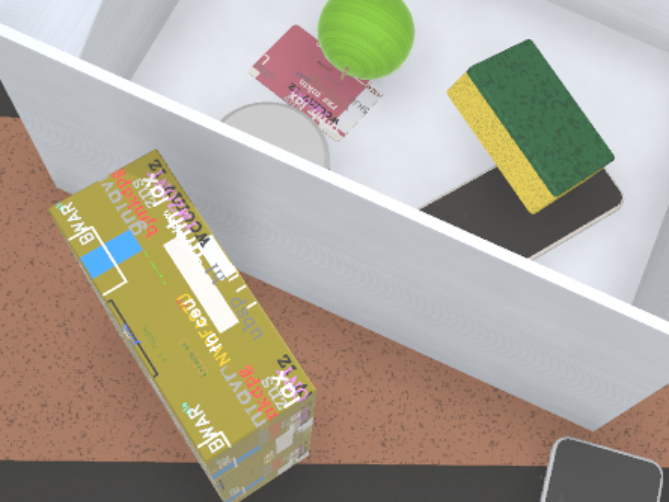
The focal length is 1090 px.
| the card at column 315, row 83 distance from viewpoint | 79 cm |
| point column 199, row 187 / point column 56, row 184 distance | 17 cm |
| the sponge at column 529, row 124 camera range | 72 cm |
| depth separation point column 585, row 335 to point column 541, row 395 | 13 cm |
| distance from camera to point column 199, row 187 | 63 cm |
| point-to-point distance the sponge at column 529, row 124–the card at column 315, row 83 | 17 cm |
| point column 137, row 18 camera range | 75 cm |
